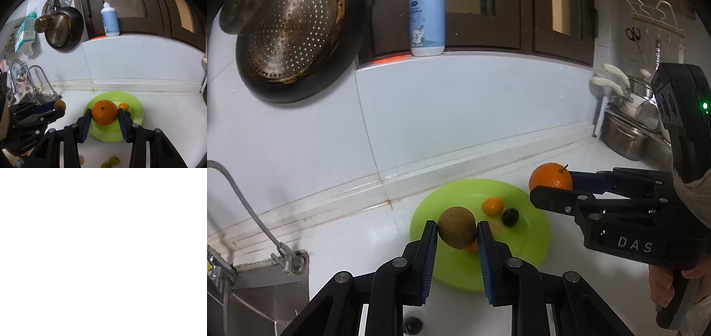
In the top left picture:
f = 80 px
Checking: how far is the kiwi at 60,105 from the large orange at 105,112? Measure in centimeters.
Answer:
9 centimeters
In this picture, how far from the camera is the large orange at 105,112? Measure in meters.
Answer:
0.10 meters
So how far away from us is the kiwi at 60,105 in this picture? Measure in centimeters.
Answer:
13 centimeters
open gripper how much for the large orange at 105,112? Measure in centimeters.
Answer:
4 centimeters
